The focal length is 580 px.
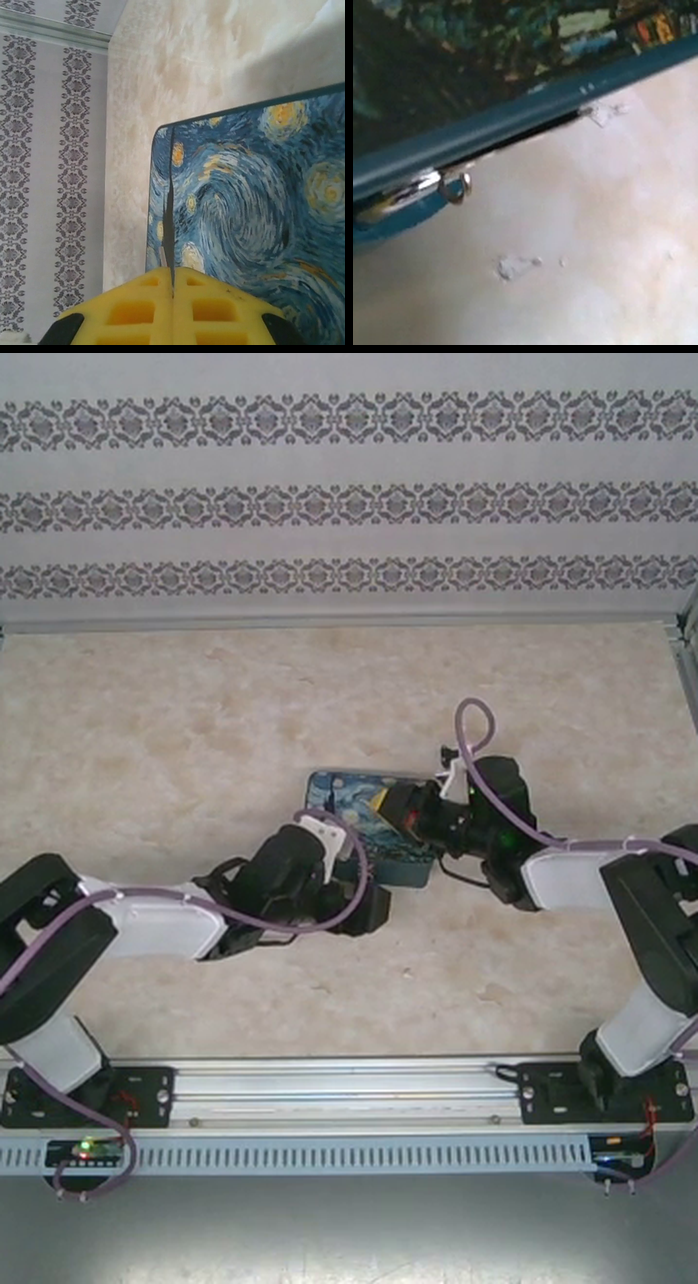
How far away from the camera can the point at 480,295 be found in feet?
0.444

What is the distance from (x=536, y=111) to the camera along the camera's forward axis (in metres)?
0.065

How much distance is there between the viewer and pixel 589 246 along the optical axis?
0.507ft

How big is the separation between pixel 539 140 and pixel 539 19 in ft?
0.285

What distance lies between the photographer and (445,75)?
0.199 ft

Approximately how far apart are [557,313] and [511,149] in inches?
1.63

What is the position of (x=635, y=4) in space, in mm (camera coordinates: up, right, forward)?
(21, 14, 72)

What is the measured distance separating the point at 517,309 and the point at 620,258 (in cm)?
3.5

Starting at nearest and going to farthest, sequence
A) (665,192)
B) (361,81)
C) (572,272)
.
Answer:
(361,81)
(572,272)
(665,192)

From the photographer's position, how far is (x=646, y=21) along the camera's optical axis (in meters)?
0.073

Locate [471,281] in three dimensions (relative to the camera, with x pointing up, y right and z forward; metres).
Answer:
(-0.025, -0.012, 0.135)

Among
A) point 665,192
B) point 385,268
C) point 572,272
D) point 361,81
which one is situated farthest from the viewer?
point 665,192

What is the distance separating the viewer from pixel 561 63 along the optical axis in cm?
6.7

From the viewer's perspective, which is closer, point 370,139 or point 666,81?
point 370,139

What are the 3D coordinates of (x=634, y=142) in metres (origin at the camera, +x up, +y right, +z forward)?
(0.009, 0.031, 0.170)

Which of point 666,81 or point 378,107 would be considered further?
point 666,81

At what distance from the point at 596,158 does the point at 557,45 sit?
96 millimetres

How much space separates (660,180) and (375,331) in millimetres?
93

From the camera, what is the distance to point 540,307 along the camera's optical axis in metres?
0.143

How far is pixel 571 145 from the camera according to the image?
0.157m

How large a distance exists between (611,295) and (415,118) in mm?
109

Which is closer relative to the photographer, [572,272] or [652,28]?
[652,28]

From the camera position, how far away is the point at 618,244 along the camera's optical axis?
0.160m
